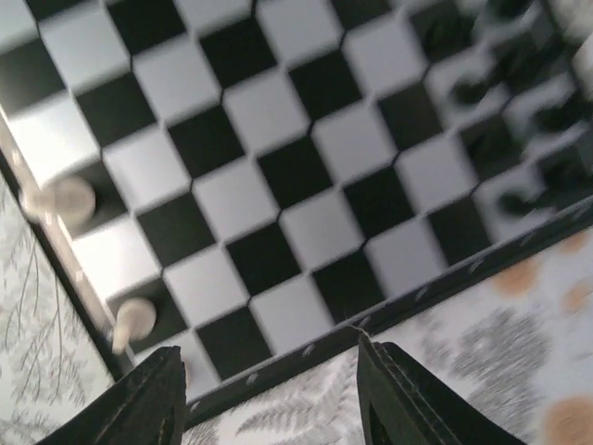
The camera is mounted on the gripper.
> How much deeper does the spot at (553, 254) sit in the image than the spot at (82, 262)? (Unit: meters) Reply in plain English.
The extra depth of the spot at (553, 254) over the spot at (82, 262) is 0.048 m.
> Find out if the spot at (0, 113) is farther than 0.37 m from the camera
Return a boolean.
false
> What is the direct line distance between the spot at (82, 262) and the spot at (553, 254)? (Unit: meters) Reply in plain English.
The real-world distance between the spot at (82, 262) and the spot at (553, 254) is approximately 0.252 m.
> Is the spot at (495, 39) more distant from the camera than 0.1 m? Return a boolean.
true
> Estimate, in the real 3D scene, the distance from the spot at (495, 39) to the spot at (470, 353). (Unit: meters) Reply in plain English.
Measured in 3D, the distance from the spot at (495, 39) to the spot at (470, 353) is 0.168 m.
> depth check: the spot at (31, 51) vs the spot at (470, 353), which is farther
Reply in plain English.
Checking the spot at (31, 51) against the spot at (470, 353), the farther from the camera turns out to be the spot at (470, 353).
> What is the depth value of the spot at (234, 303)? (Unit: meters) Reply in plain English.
Looking through the camera, the spot at (234, 303) is about 0.195 m away.
